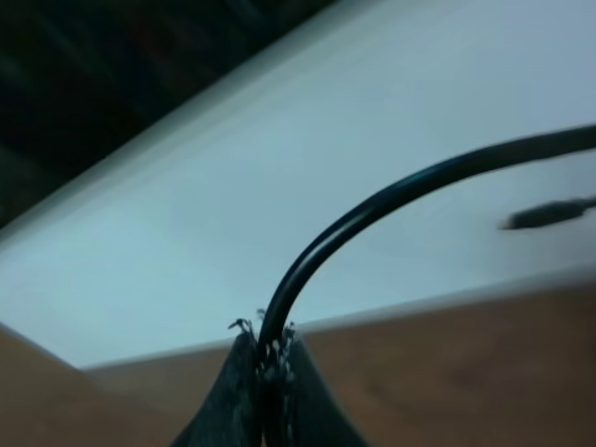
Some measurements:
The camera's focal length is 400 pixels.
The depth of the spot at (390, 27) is 336 mm.
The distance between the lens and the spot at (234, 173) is 461 mm.
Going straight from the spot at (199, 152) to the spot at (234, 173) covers 46 mm.
